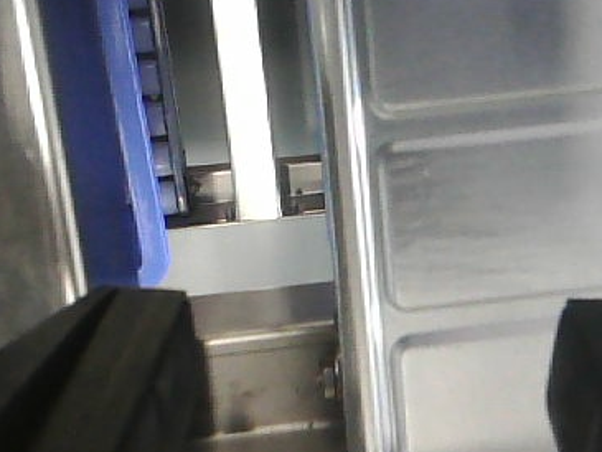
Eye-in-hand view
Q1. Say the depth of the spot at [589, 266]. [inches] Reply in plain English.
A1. The z-distance from the camera to the spot at [589, 266] is 6.9 inches.

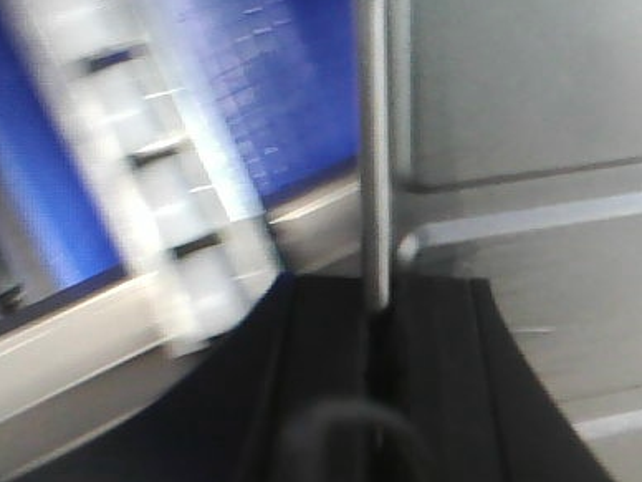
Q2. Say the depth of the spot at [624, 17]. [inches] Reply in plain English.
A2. The z-distance from the camera to the spot at [624, 17] is 4.4 inches.

